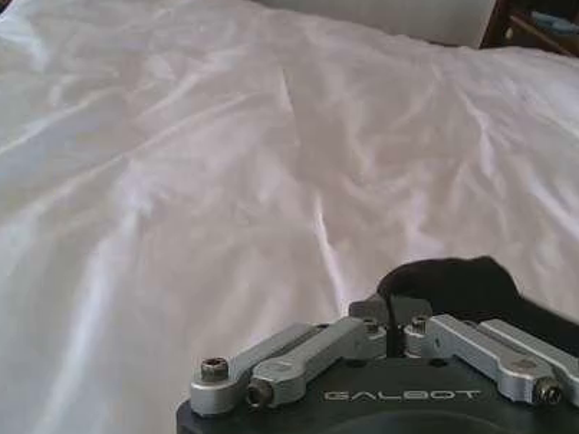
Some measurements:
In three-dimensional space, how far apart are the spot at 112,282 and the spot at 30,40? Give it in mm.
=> 525 mm
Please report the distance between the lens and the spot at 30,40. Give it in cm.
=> 84.0 cm
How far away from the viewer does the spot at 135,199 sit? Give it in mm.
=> 583 mm
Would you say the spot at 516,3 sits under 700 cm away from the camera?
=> yep
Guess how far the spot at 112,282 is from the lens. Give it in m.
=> 0.479 m
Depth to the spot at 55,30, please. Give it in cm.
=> 88.1 cm
